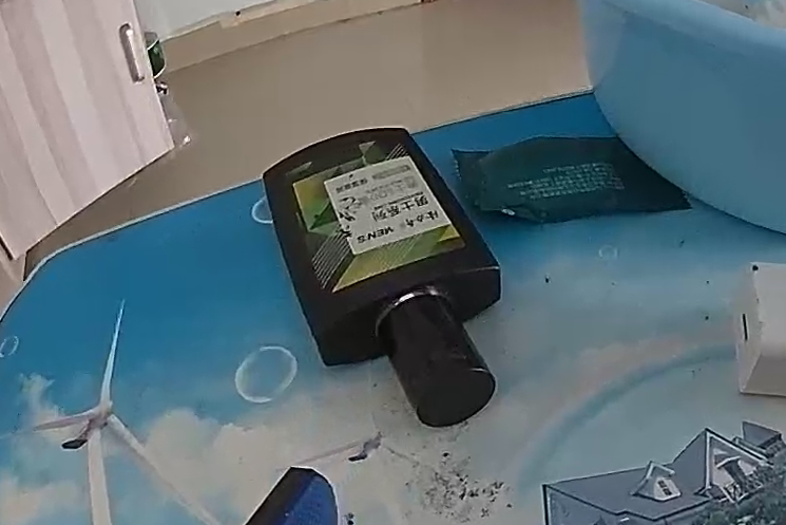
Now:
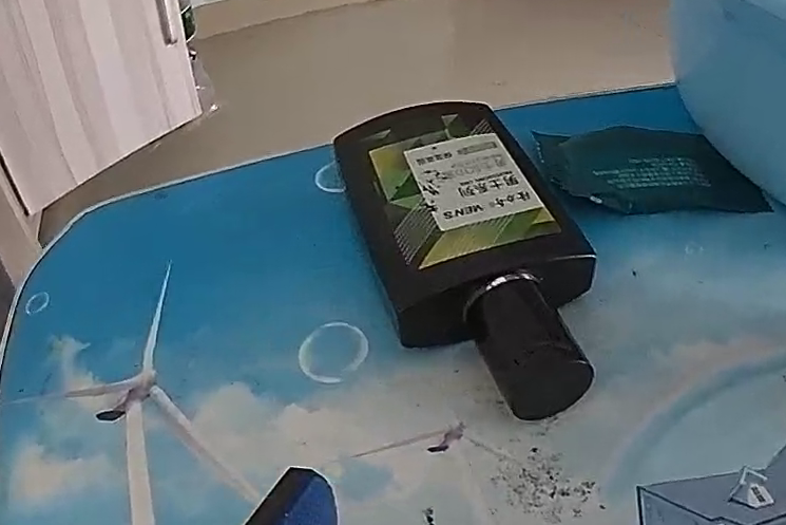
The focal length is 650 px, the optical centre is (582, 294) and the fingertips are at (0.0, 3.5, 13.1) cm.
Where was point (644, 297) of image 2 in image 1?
[555, 303]
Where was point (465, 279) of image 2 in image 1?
[376, 298]
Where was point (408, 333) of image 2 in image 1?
[329, 352]
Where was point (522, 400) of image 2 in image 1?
[429, 409]
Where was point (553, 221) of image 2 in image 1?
[458, 237]
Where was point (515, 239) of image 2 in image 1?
[422, 257]
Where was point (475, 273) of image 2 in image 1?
[385, 292]
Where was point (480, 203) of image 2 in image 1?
[391, 225]
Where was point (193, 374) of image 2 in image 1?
[145, 402]
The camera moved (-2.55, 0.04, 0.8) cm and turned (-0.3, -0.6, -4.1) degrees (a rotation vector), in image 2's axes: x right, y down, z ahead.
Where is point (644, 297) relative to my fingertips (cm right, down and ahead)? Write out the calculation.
Match in image 1: (555, 303)
Lens distortion: small
Without the rotation = (555, 303) rotated by (0.3, 0.6, 4.1) degrees = (561, 298)
Disparity in x = 561 - 644 = -83 px
Pixels from centre = 561 - 582 = -21 px
Depth = (focal length * move right - pixels from centre * move ahead) / disparity = (650 * (-2.55) - (-21) * 0.8) / (-83) = (-1657.5 - (-16.8)) / (-83) = -1640.7 / (-83) = 19.8 cm
Right of the camera = (x - centre x) * depth / focal length = (644 - 582) * 19.8 / 650 = 1.9 cm
Down from the camera = (y - centre y) * depth / focal length = (297 - 294) * 19.8 / 650 = 0.1 cm
Offset = (right, down, depth) - fingertips = (1.9, 0.1, 19.8) - (0.0, 3.5, 13.1) = (1.9, -3.4, 6.7) cm
Between the fingers? no
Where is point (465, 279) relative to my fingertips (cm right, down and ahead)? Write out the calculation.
Match in image 1: (376, 298)
Lens distortion: too large to triangulate
Depth ~ 16.5 cm
Right of the camera = (x - centre x) * depth / focal length = (465 - 582) * 16.5 / 650 = -3.0 cm
Down from the camera = (y - centre y) * depth / focal length = (279 - 294) * 16.5 / 650 = -0.4 cm
Offset = (right, down, depth) - fingertips = (-3.0, -0.4, 16.5) - (0.0, 3.5, 13.1) = (-3.0, -3.9, 3.4) cm
Between the fingers? no
